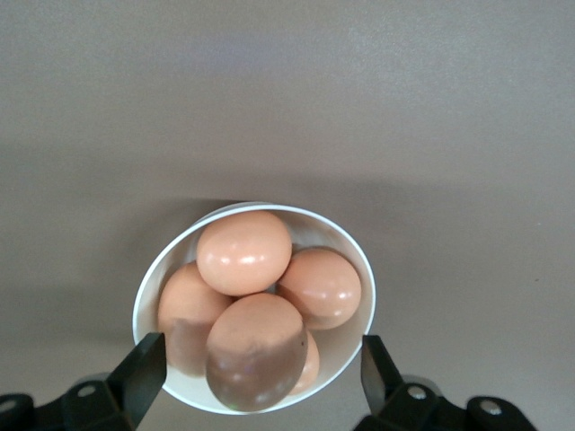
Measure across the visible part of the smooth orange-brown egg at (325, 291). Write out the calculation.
True size: about 4.0 cm
Edge pixels: (294, 256), (349, 318)
Size in pixels = sqrt((349 - 294)^2 + (318 - 256)^2) = 83 px
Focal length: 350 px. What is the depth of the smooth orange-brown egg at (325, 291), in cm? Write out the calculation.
Depth = focal length * true size / size in pixels = 350 * 4.0 / 83 = 16.9 cm
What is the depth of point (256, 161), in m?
0.190
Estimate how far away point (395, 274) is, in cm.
23.6
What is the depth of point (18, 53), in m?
0.150
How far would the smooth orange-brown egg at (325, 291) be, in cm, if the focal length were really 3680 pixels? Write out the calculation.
Depth = focal length * true size / size in pixels = 3680 * 4.0 / 83 = 177.3 cm
